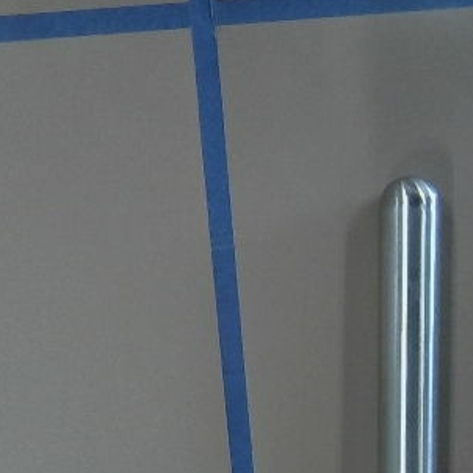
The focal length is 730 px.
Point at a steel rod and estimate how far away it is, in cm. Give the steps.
Location: (411, 423)
Opposite edges: (380, 424), (441, 424)
Apparent size = 441 − 380 = 61 px
True size ≈ 2.7 cm
Depth = focal length × true size / apparent size = 730 × 2.7 / 61 = 32.3 cm
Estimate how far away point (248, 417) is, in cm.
31.7
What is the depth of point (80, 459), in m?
0.315
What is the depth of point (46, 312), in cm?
30.4
